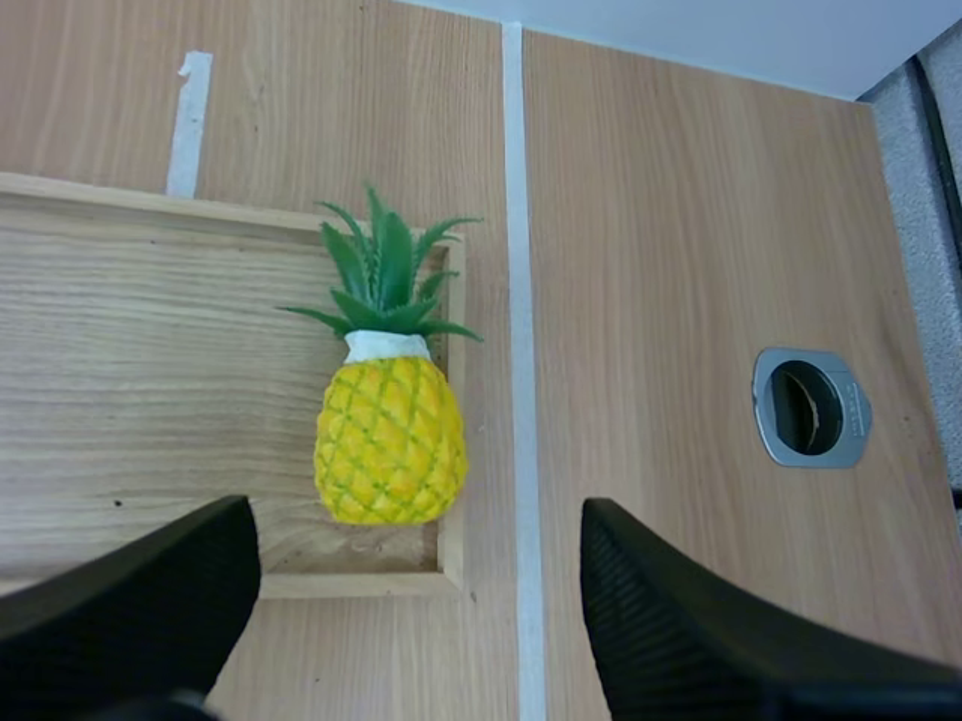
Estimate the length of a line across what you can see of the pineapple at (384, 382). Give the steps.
Physical span ≈ 12.3 cm
Edge pixels: (377, 197), (390, 522)
Apparent span = √((390 - 377)² + (522 - 197)²) = 325 px
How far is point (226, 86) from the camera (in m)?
0.285
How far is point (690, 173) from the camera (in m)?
0.352
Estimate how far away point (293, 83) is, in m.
0.295
